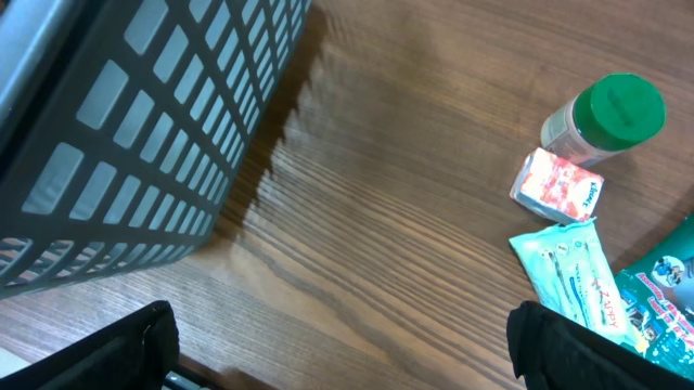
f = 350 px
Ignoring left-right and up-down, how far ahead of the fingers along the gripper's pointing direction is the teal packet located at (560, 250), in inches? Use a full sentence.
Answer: The remaining forward travel before the fingers are even with the teal packet located at (560, 250) is 8.0in.
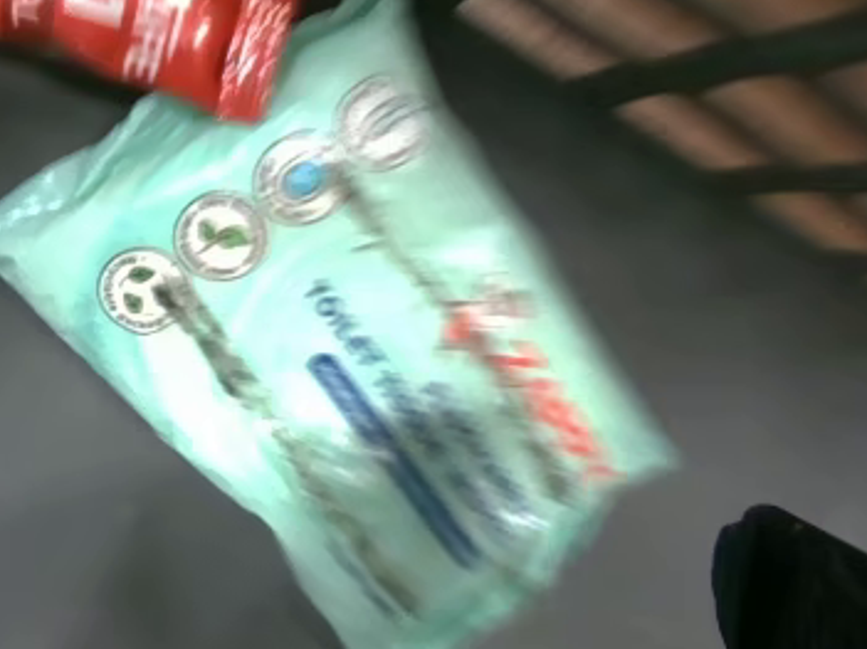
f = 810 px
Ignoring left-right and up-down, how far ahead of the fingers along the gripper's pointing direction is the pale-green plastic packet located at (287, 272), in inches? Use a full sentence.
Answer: The remaining forward travel before the fingers are even with the pale-green plastic packet located at (287, 272) is 1.8in.
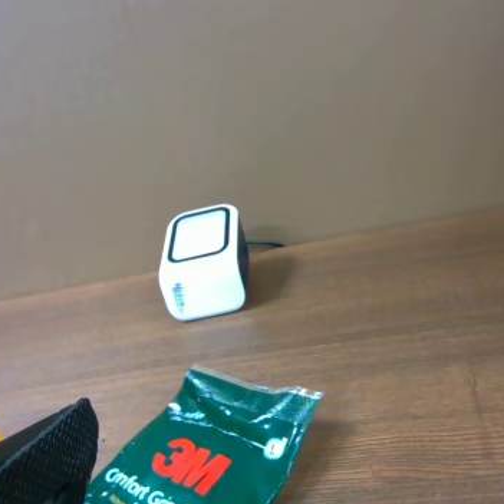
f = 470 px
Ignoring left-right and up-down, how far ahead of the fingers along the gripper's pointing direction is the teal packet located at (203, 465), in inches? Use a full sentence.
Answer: The remaining forward travel before the fingers are even with the teal packet located at (203, 465) is 5.9in.
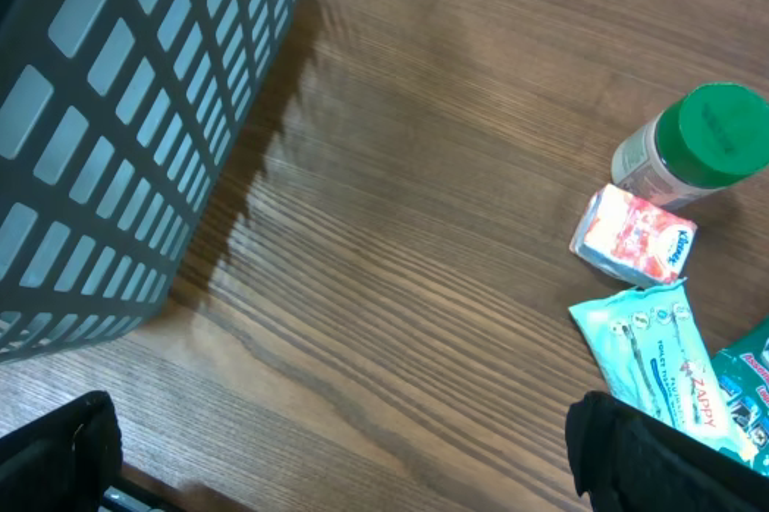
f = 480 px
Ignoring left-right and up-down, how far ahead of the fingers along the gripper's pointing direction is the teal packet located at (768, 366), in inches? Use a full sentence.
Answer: The remaining forward travel before the fingers are even with the teal packet located at (768, 366) is 7.6in.
